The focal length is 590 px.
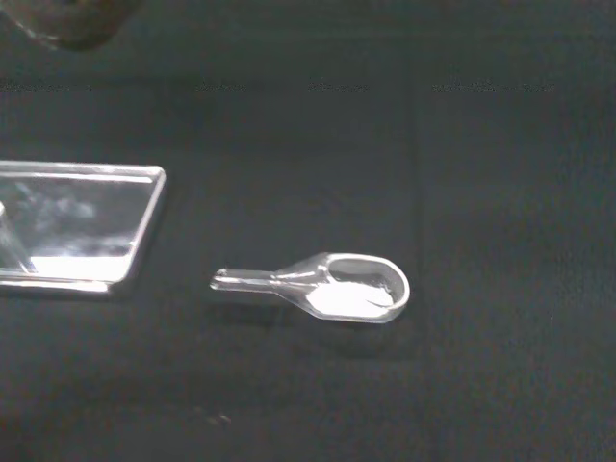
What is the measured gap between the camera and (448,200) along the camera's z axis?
0.377 m

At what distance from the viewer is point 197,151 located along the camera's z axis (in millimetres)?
422

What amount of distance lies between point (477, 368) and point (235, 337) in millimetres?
126

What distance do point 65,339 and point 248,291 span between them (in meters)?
0.100

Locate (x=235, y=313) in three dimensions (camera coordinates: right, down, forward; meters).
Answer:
(-0.042, 0.045, 0.325)

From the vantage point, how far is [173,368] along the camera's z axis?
30.4cm

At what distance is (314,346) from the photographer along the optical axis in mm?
308

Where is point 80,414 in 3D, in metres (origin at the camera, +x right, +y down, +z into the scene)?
(-0.112, 0.089, 0.289)

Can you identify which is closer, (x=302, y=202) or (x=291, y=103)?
(x=302, y=202)

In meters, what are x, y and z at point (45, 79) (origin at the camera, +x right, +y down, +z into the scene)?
(-0.220, -0.127, 0.494)

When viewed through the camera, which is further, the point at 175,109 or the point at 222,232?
the point at 175,109

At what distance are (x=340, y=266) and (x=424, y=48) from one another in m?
0.260

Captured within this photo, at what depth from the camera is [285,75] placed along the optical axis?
1.584ft

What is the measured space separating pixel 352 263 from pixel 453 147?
137mm

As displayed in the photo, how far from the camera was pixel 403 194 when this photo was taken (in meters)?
0.382

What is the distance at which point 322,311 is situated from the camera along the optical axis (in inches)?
12.45

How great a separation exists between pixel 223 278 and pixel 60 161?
0.173 meters

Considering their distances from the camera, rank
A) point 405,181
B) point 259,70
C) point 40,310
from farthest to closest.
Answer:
point 259,70
point 405,181
point 40,310

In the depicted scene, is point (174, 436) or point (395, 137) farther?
point (395, 137)

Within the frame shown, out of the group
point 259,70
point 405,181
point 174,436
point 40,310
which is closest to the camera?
point 174,436

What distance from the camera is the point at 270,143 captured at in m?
0.424

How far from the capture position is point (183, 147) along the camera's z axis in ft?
1.395

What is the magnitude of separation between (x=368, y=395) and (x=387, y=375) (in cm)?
1.4
